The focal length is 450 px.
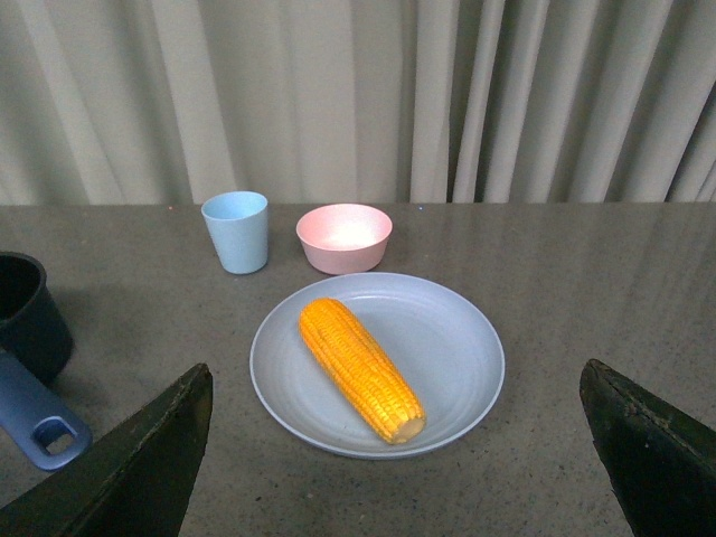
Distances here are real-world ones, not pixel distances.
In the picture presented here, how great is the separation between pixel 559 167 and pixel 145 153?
2.126 ft

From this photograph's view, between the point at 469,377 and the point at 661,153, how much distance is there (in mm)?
517

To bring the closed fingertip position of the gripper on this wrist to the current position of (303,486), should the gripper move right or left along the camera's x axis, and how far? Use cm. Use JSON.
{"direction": "left", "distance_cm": 4.7}

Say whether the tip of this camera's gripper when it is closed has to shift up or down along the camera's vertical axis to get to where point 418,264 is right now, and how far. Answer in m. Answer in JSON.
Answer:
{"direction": "up", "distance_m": 0.034}

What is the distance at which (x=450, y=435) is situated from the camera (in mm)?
337

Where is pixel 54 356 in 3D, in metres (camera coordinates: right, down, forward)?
(-0.283, 0.077, 0.411)

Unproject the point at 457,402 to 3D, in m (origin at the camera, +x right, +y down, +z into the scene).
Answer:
(0.084, 0.109, 0.376)

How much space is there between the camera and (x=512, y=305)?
49.2 centimetres

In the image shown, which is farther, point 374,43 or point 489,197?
point 489,197

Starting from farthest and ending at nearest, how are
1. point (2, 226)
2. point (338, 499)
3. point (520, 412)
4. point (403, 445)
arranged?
point (2, 226), point (520, 412), point (403, 445), point (338, 499)

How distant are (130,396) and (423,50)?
0.529 meters

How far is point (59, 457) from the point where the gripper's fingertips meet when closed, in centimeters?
24.1

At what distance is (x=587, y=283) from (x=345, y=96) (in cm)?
39.6

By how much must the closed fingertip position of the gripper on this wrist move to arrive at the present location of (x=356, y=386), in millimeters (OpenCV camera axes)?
(-9, 67, 253)

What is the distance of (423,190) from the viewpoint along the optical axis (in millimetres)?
699

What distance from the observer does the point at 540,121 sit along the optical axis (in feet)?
2.133

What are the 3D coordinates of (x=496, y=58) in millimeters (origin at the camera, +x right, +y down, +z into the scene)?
(187, -291, 598)

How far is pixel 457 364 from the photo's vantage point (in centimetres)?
41.2

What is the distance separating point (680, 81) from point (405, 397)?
601 mm

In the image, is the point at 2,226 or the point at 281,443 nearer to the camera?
the point at 281,443

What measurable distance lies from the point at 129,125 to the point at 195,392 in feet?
2.244

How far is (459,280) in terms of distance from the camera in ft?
1.753

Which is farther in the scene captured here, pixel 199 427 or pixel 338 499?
pixel 338 499

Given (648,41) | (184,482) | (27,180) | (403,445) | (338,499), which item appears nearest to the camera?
(184,482)

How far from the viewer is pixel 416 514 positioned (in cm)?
30.3

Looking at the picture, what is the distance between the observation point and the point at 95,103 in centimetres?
62.6

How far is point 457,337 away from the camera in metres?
0.436
